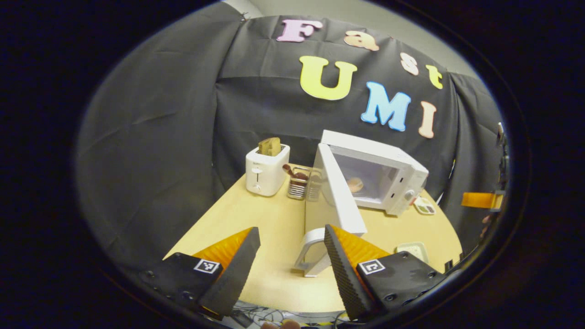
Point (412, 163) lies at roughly 42 centimeters from the camera.
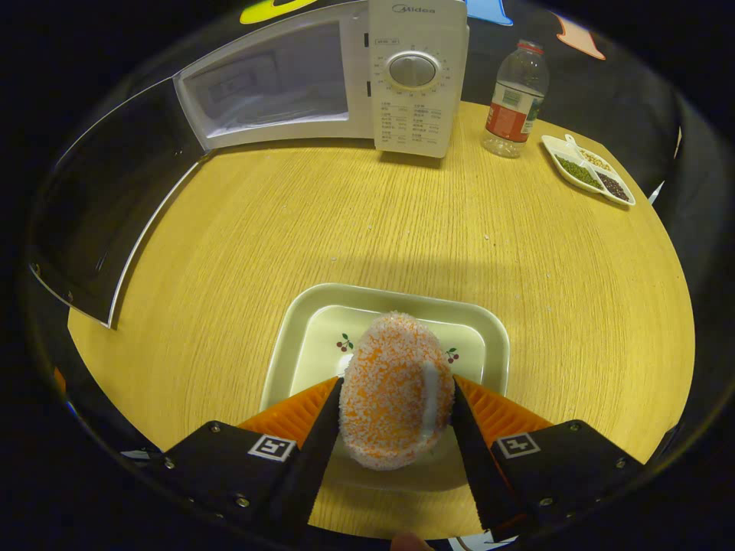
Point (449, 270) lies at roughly 18 centimeters from the camera.
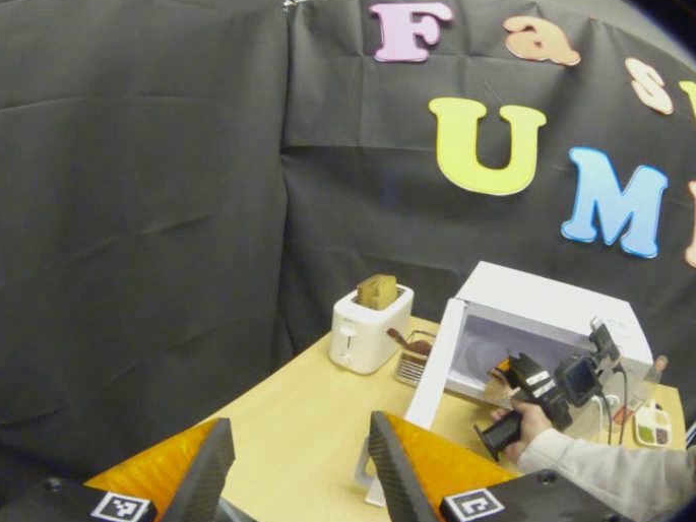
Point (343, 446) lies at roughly 50 centimeters from the camera.
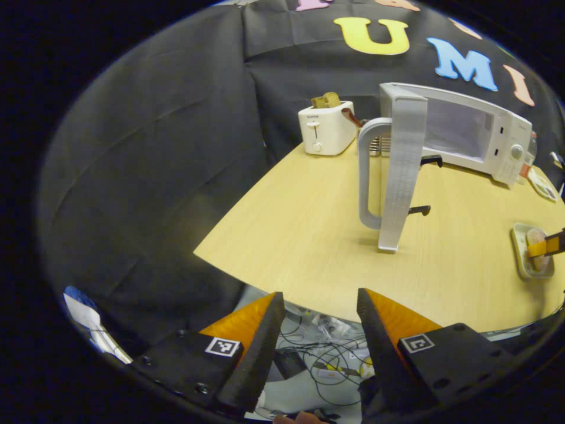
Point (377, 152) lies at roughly 47 centimeters from the camera.
